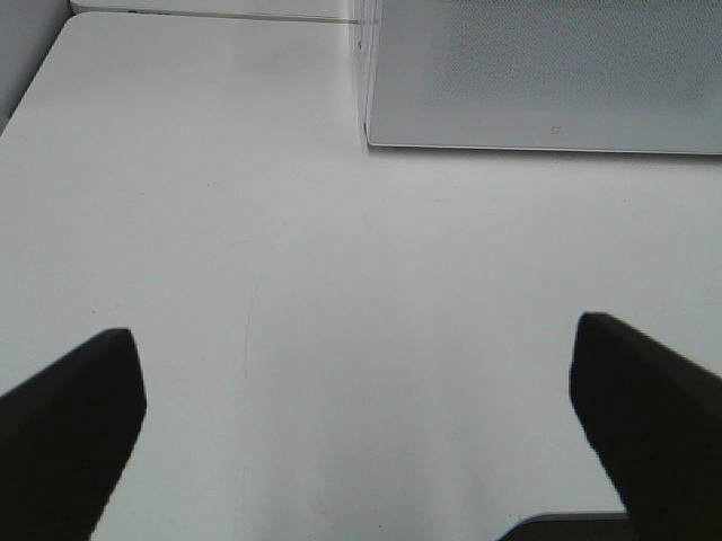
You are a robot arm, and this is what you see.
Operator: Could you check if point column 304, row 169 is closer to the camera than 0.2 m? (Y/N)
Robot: N
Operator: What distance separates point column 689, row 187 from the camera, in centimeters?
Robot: Estimated at 53.2 cm.
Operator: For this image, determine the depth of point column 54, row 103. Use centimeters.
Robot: Roughly 55.9 cm from the viewpoint.
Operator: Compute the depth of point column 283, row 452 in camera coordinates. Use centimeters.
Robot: 35.2 cm, roughly.
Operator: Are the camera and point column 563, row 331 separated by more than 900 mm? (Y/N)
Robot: N
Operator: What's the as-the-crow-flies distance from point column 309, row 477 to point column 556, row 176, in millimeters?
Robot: Around 356 mm.
